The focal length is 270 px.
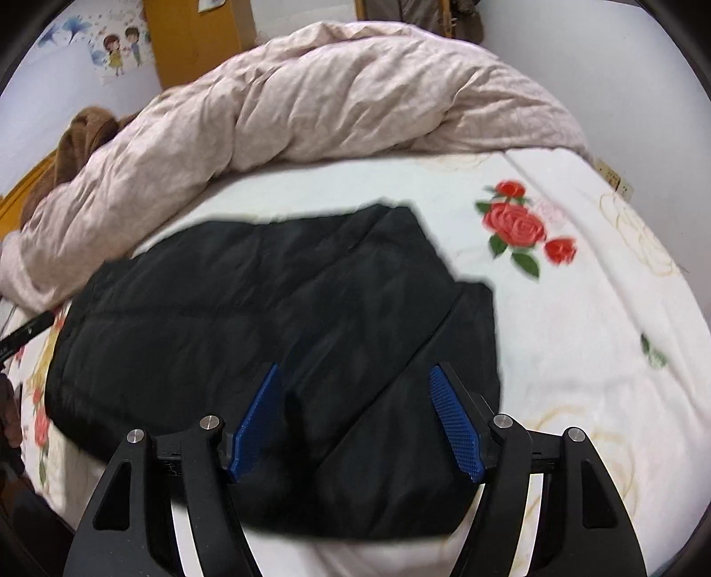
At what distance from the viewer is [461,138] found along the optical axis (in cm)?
42.8

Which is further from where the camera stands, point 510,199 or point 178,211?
point 178,211

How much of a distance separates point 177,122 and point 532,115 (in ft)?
2.275

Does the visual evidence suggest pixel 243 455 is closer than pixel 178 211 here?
Yes

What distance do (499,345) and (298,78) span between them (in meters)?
0.525

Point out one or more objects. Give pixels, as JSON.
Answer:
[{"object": "yellow cabinet", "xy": [195, 35]}, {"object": "garment", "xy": [266, 310]}, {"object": "cartoon wall sticker", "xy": [119, 48]}]

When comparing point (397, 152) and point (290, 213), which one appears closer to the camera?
point (290, 213)

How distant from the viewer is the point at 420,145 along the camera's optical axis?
46.9 cm

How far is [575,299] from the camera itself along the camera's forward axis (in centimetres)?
22.3

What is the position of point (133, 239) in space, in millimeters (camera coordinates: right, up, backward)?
(-465, 121, -427)

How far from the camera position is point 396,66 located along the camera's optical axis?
1.204 feet

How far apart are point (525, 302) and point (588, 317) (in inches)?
3.15

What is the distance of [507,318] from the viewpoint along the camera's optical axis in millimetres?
235

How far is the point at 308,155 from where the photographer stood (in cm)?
49.1

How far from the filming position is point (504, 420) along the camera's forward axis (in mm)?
70

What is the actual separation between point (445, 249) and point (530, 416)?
0.673ft

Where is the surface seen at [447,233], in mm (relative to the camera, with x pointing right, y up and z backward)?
(117, 80, -321)

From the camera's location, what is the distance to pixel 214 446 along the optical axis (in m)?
0.062
